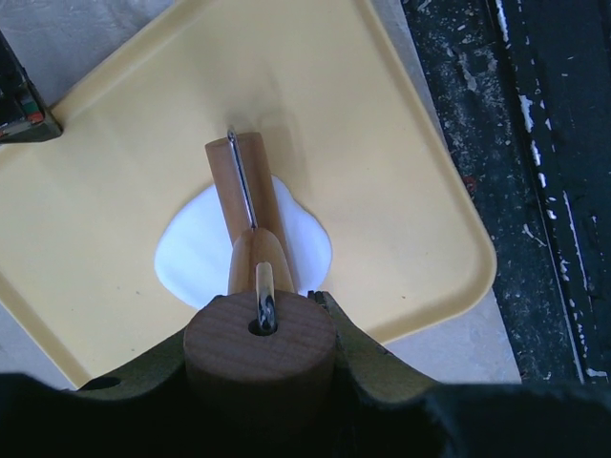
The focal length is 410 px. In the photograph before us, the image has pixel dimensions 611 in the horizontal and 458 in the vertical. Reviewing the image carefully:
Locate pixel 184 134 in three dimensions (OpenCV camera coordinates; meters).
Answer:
(-0.070, -0.055, 0.235)

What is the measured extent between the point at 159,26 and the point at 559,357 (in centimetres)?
31.3

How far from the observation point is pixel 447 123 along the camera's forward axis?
0.760ft

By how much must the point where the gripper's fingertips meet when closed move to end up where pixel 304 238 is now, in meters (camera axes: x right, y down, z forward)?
(0.009, -0.020, 0.098)

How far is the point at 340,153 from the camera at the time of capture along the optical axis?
22.8 centimetres

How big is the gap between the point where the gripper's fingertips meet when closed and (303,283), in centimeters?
11.0

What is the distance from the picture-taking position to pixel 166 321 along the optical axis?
28.6cm

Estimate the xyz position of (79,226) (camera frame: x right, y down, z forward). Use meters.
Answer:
(-0.149, -0.002, 0.268)

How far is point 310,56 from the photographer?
0.697ft

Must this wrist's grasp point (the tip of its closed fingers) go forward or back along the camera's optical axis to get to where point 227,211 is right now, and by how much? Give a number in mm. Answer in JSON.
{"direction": "forward", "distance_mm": 65}

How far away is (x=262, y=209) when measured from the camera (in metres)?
0.203

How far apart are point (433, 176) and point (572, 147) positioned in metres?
0.068

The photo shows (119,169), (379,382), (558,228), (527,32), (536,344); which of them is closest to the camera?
(379,382)

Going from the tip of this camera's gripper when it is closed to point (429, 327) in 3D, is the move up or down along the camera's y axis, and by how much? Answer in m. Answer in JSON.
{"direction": "down", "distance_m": 0.035}

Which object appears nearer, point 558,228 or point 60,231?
point 558,228

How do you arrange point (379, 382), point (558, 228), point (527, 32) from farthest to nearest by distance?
point (558, 228)
point (527, 32)
point (379, 382)

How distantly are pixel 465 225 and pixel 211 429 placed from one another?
0.622ft

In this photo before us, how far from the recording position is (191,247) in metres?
0.254

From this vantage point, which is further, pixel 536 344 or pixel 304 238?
pixel 536 344

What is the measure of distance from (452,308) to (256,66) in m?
0.179

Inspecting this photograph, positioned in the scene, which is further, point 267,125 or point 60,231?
point 60,231

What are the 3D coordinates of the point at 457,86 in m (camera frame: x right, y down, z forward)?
(0.083, -0.078, 0.224)

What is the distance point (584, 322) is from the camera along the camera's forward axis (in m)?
0.241

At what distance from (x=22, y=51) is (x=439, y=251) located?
0.876 ft

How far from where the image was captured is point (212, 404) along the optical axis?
0.081 meters

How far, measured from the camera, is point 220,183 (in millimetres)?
214

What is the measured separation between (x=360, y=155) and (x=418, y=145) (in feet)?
0.103
